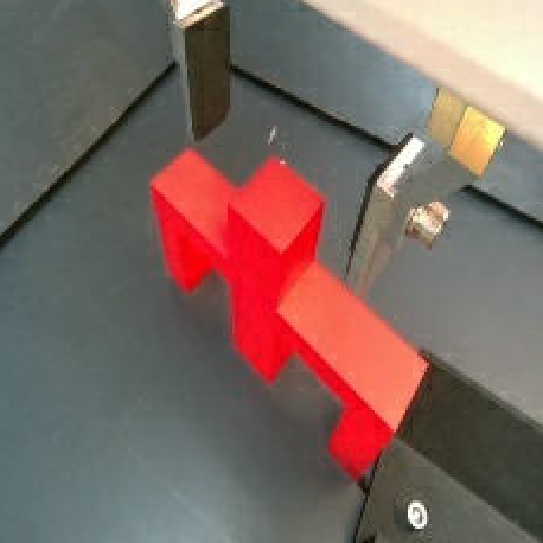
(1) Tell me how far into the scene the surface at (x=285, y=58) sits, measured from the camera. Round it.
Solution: 34 centimetres
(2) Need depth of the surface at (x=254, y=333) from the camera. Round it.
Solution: 20 centimetres
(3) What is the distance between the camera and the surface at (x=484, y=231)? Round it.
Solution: 29 centimetres
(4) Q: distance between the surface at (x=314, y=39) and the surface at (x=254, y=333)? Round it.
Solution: 22 centimetres
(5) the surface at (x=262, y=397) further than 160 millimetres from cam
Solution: Yes
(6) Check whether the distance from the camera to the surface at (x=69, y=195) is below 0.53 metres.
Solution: Yes
